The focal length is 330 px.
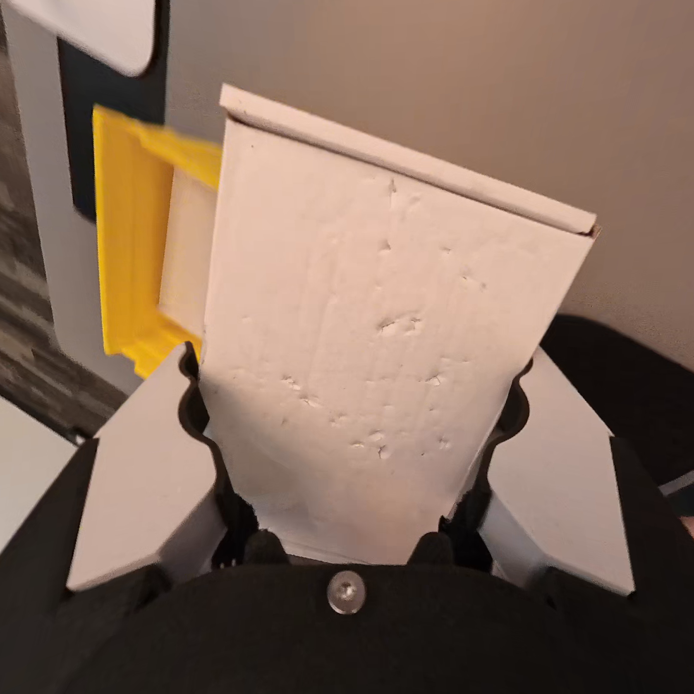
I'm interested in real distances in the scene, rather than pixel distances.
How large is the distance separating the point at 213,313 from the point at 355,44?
24.2cm

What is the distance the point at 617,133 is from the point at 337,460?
260mm

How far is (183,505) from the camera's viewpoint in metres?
0.066

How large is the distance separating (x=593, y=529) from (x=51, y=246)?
23.91 inches

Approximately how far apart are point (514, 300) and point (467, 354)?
0.021 m

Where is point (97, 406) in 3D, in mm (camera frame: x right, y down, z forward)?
(-1623, 393, 2216)

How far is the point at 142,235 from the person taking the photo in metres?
0.296

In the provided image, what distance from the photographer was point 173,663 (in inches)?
1.68

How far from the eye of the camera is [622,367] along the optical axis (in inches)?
9.82

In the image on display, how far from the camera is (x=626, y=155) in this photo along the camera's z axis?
0.211 meters

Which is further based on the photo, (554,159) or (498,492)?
(554,159)

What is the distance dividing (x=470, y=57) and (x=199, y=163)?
0.615 feet

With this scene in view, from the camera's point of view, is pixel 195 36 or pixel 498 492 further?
pixel 195 36

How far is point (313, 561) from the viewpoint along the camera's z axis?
147 mm

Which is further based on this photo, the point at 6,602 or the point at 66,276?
the point at 66,276

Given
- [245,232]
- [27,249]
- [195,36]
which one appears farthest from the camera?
[27,249]

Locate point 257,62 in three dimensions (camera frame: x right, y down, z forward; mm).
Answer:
(-68, -217, 267)

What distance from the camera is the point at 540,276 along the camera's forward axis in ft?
0.310

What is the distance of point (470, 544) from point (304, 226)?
0.349 ft

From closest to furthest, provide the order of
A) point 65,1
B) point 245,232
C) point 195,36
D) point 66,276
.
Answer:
point 245,232 → point 195,36 → point 65,1 → point 66,276

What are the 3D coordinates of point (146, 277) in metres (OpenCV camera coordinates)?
(-0.189, -0.065, 0.326)

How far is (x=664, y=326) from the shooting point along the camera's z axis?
24.2 cm

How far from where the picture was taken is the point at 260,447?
12.5 centimetres
